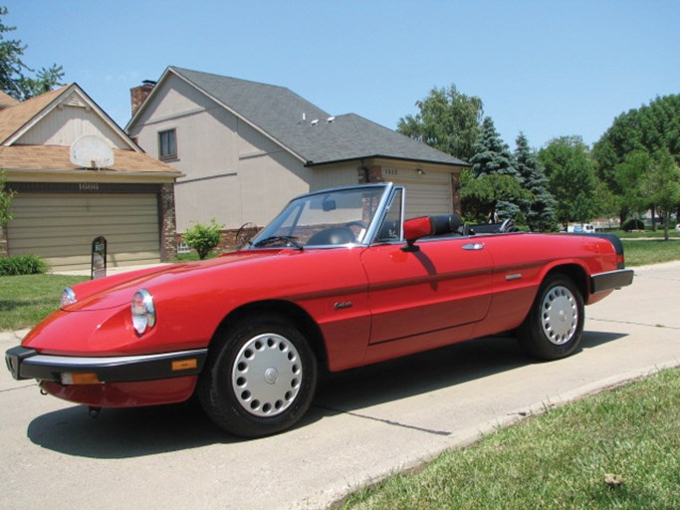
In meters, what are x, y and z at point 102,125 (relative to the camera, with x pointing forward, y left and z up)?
(22.16, 7.63, 4.17)

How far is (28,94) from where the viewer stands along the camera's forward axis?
39.2 meters

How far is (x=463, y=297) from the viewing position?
511cm

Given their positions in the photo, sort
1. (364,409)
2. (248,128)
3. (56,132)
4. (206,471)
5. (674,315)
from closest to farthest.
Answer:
1. (206,471)
2. (364,409)
3. (674,315)
4. (56,132)
5. (248,128)

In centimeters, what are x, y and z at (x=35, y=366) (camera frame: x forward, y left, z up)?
(389, 171, -62)

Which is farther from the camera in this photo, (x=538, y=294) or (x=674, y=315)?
(x=674, y=315)

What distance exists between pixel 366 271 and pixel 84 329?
5.88ft

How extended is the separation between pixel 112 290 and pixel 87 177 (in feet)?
55.5

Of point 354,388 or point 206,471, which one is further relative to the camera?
point 354,388

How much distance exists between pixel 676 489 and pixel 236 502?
6.32 ft

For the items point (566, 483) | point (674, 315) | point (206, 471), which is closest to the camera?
point (566, 483)

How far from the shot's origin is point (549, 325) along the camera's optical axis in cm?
583

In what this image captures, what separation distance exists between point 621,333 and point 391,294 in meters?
3.65

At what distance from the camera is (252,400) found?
4.05 m

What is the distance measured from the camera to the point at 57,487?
3.52 metres

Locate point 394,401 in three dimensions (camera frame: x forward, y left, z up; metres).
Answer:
(4.88, -0.39, -1.04)

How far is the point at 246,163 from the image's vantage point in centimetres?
2673

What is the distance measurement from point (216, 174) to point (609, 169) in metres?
47.9

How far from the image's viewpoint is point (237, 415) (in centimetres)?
398

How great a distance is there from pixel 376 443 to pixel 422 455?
16.6 inches

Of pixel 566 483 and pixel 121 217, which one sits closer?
pixel 566 483

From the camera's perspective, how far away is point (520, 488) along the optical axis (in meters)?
3.03

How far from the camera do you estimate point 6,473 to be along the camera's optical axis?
375 centimetres
